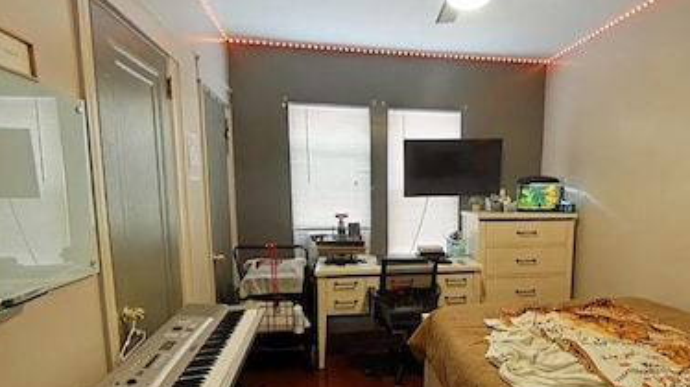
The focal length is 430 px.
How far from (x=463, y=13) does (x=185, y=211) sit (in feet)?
7.27

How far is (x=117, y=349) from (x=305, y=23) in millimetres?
2554

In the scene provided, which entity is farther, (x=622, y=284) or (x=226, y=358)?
(x=622, y=284)

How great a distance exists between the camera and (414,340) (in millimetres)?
2397

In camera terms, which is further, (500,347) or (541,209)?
(541,209)

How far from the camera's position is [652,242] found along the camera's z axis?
257 centimetres

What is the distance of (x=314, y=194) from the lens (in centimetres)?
395

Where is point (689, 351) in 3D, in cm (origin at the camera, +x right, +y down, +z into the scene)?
(138, 63, 150)

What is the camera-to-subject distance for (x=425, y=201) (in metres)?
4.02

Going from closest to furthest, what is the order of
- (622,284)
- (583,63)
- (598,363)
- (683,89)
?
(598,363), (683,89), (622,284), (583,63)

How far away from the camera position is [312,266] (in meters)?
3.48

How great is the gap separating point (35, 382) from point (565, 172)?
3.75 m

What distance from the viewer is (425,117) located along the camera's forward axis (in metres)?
4.01

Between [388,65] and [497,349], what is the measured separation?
284 centimetres

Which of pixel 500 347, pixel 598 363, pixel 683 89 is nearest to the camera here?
pixel 598 363

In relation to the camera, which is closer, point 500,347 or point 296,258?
point 500,347

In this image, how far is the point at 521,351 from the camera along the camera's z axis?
64.8 inches

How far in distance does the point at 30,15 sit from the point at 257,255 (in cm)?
276

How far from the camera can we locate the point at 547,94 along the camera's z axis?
3980 millimetres

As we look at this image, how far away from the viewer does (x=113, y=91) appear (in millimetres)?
1733

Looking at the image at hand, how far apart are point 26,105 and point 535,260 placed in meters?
3.28

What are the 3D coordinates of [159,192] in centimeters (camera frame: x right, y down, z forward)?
(-83, 2, 211)

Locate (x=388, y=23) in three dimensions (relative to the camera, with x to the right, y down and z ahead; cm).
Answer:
(35, -121, 324)
